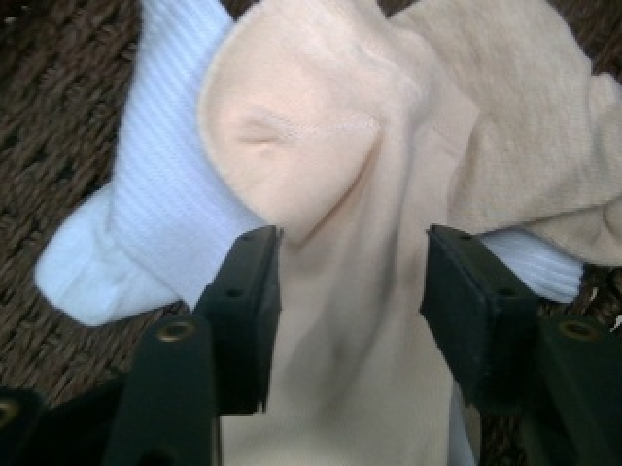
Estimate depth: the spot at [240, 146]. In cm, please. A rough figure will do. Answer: 12 cm
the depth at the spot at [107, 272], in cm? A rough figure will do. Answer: 14 cm
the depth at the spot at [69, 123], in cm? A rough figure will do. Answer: 15 cm
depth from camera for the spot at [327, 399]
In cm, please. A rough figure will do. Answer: 10 cm
